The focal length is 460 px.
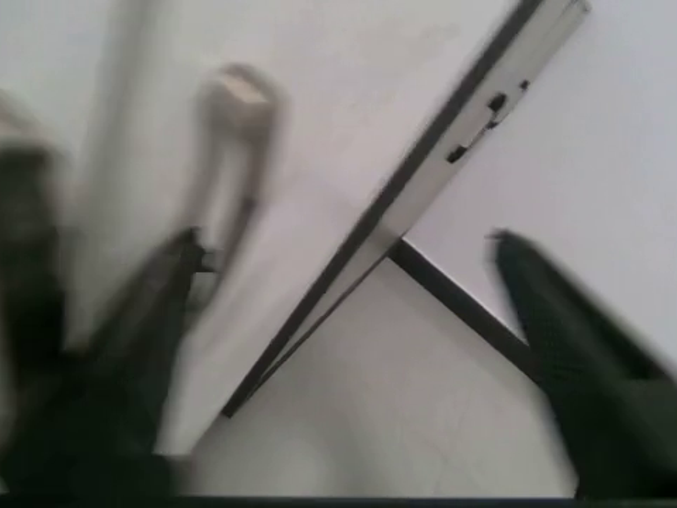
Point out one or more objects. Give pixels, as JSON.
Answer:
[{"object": "pale handle", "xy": [240, 106]}]

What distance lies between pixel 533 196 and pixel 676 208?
307 millimetres

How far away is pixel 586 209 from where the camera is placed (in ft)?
3.914

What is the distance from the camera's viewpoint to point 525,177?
1.199 metres

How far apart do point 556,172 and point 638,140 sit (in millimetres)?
180

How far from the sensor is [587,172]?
116.8 centimetres

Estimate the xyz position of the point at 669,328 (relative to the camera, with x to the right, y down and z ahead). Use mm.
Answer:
(837, 188, 1209)

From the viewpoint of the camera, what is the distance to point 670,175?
43.56 inches

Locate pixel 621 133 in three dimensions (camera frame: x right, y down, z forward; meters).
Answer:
(0.657, -0.281, 1.113)

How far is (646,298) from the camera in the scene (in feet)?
3.976

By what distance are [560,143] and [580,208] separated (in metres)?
0.174

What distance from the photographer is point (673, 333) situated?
1210 millimetres

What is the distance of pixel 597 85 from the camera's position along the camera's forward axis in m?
1.062

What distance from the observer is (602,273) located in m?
1.228
